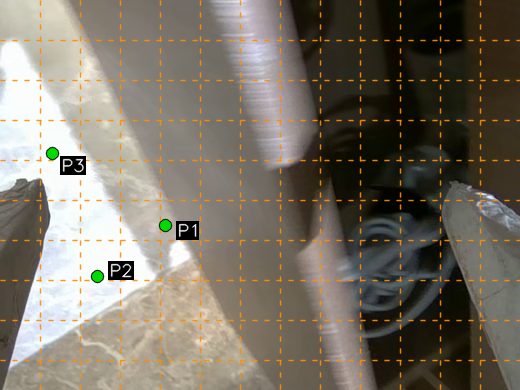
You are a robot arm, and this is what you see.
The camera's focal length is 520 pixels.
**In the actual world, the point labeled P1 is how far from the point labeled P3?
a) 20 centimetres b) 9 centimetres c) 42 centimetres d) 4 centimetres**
a

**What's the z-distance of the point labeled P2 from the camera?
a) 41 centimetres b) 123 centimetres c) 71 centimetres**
c

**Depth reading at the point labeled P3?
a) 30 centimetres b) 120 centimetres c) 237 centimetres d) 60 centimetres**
d

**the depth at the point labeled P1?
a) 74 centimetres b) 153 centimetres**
a

